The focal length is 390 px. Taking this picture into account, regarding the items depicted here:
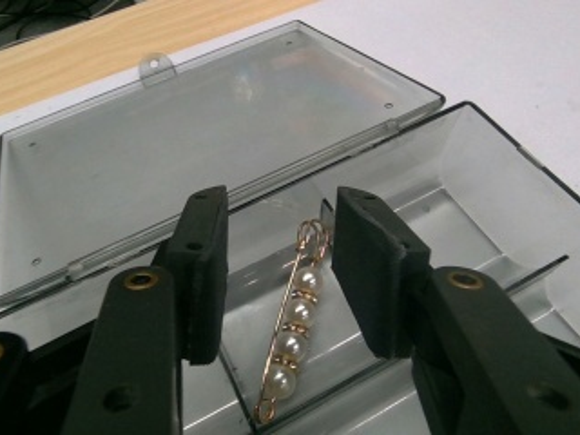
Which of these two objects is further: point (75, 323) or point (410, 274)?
point (75, 323)

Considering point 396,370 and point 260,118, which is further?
point 260,118

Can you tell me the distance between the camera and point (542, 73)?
21.9 centimetres

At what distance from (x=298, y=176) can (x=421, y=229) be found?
2.56 inches

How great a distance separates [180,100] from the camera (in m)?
0.209

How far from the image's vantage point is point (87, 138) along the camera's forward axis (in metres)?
0.195

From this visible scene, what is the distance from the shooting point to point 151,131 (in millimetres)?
196

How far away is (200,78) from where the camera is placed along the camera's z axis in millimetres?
217

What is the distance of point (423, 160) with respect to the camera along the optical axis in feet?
0.560

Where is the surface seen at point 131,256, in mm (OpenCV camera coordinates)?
(-52, 13, 124)

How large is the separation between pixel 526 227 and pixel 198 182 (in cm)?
12.9

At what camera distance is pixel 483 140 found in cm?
15.0

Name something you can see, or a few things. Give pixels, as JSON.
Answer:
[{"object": "clear plastic hinged organiser box", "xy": [495, 194]}]

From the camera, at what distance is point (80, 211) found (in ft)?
0.538

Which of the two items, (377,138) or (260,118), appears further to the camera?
(260,118)

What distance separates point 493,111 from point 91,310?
0.206 m

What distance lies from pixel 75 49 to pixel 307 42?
0.570 ft

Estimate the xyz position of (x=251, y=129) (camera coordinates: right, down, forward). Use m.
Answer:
(-0.019, -0.042, 0.187)
